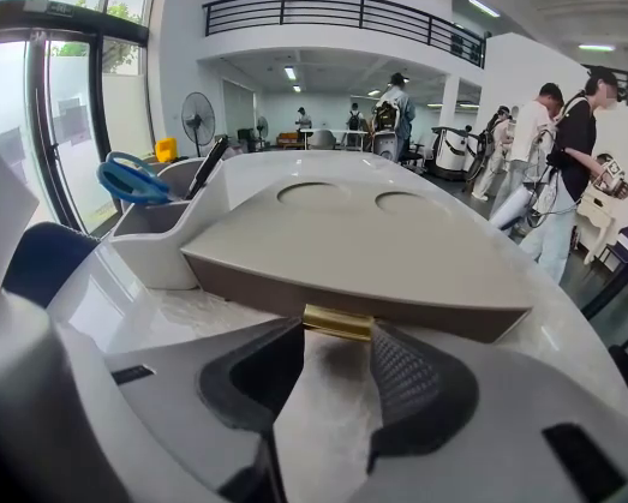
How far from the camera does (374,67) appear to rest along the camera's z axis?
2.814 meters

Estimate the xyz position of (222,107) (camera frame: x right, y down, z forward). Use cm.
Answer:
(-238.4, -344.3, 343.3)

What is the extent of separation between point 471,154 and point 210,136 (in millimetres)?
4712

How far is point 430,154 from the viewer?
8.958 feet

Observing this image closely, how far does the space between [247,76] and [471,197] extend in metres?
6.698

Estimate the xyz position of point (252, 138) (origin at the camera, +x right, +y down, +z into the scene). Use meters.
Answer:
(-1.907, -3.278, 4.650)

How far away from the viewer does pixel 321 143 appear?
2525mm

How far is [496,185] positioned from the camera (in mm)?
2081

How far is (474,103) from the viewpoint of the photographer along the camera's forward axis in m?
3.251

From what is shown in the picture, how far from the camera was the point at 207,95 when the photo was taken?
273.6cm

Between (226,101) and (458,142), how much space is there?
5481 mm

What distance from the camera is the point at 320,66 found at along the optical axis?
315.3 centimetres

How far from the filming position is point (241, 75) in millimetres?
3670
